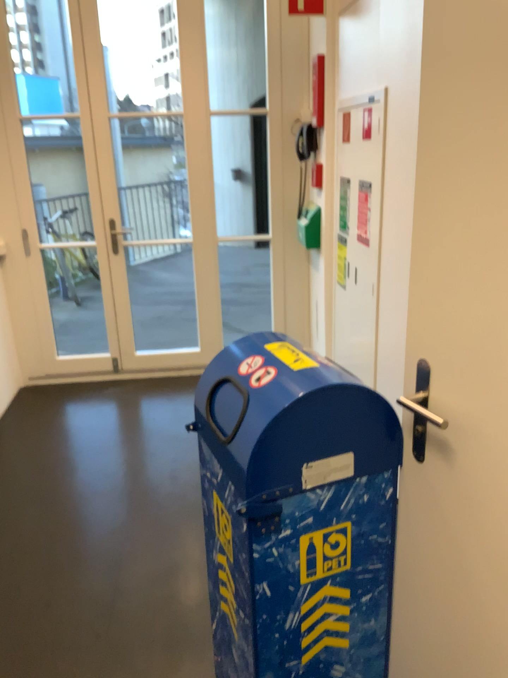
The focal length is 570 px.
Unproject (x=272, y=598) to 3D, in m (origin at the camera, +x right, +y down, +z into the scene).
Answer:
(0.04, 0.59, 1.24)

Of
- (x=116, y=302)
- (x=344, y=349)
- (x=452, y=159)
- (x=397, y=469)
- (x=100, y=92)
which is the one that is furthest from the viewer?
(x=116, y=302)

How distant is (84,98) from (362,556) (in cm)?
316

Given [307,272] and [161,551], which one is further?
[307,272]

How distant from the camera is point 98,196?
3.62 meters

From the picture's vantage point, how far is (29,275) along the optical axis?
3.75m

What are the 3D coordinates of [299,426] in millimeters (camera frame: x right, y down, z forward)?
(93, 191, 1144)

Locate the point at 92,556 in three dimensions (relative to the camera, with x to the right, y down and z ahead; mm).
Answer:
(-643, 901, 2275)

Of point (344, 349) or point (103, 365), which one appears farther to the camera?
point (103, 365)

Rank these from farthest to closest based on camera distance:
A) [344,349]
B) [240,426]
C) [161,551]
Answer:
[344,349] → [161,551] → [240,426]

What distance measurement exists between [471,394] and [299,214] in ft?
9.40

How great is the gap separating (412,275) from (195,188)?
2.72m

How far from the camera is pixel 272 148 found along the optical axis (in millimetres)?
3535

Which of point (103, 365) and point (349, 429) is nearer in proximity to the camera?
point (349, 429)

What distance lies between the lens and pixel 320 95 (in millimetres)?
2973

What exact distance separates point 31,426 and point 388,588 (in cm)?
261

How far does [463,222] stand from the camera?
98 cm

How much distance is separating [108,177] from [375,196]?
1.92m

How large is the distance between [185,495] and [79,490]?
524 mm

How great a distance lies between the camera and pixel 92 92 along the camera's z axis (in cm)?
344

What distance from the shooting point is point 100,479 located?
2.81 m

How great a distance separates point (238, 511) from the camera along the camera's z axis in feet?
3.94

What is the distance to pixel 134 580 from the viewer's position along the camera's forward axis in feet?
7.02
